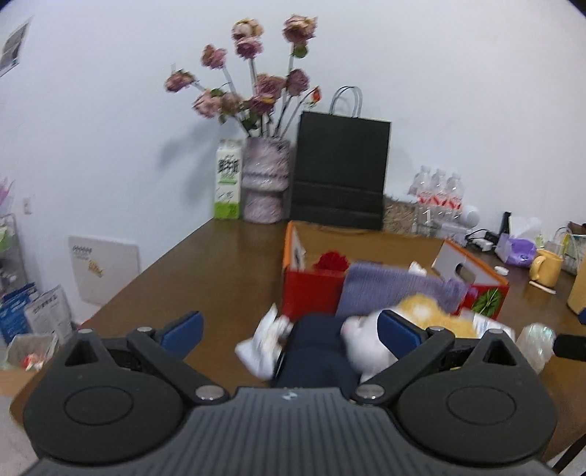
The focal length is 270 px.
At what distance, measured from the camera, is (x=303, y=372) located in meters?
0.210

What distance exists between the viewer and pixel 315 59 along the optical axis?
0.710 m

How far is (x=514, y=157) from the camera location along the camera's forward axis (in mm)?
740

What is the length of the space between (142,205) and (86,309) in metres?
0.688

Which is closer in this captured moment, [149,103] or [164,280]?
[164,280]

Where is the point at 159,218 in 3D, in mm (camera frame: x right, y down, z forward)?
(-471, -96, 899)

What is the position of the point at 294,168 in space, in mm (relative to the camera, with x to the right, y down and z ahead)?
(11, -207, 724)

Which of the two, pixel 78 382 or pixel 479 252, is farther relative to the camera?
pixel 479 252

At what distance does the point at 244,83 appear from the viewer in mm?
747

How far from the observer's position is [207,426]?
46 mm

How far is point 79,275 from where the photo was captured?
99.5 centimetres

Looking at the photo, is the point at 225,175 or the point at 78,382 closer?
the point at 78,382

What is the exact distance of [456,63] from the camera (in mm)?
662

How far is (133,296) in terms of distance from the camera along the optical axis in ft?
1.098

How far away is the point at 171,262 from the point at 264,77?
1.513 feet

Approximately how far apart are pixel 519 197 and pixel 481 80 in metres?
0.473

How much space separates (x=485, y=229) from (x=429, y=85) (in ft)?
1.819

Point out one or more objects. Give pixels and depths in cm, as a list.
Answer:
- white crumpled wrapper [264, 341]: 23.7 cm
- purple tissue pack [516, 251]: 60.5 cm
- purple knitted cloth [395, 286]: 26.8 cm
- milk carton [227, 179]: 75.0 cm
- black paper bag [340, 172]: 71.6 cm
